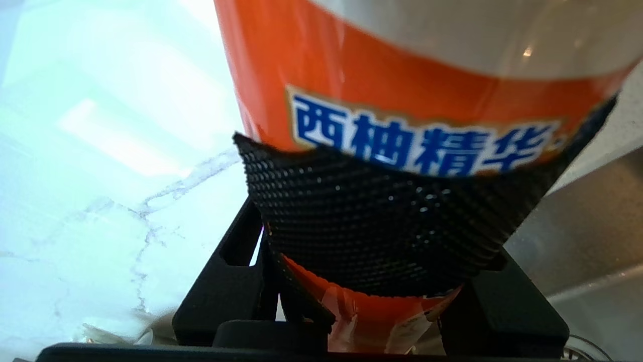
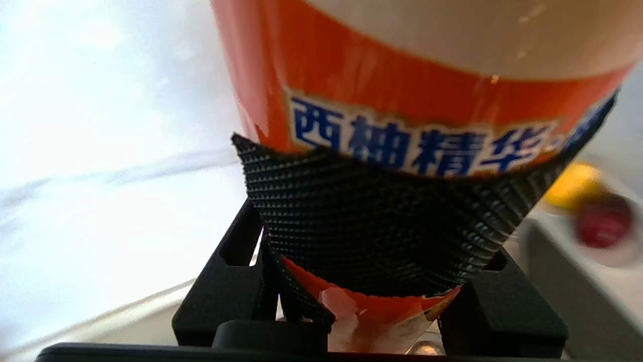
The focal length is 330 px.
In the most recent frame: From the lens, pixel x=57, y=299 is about 502 mm away.
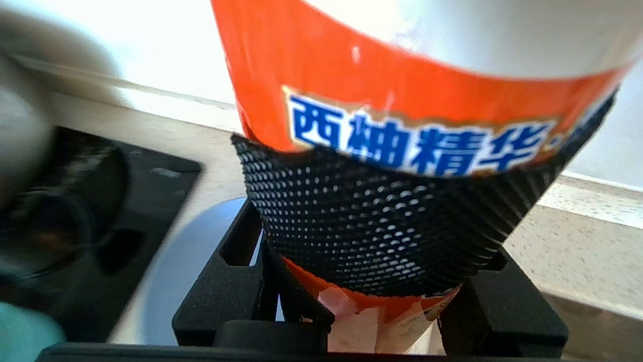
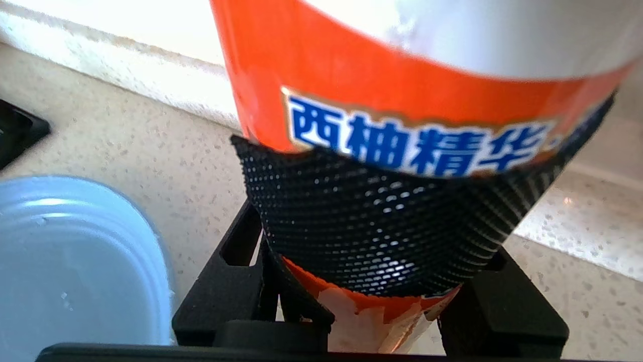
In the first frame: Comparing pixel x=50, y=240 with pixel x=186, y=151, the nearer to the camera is pixel x=186, y=151.
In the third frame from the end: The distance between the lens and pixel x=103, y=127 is 342 mm.
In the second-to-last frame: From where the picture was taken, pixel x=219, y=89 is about 392 mm away.
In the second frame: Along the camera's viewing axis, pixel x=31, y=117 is 314 mm out.
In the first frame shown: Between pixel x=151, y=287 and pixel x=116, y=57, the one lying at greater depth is pixel x=151, y=287.
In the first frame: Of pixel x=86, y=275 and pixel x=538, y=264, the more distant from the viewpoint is pixel x=86, y=275.
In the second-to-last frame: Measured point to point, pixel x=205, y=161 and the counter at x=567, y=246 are 412 mm apart.
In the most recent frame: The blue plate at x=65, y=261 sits 174 mm from the camera.
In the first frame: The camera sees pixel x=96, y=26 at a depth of 398 mm.
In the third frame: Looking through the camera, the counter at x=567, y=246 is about 331 mm away.
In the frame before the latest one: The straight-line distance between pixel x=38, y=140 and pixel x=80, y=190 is 84 mm.
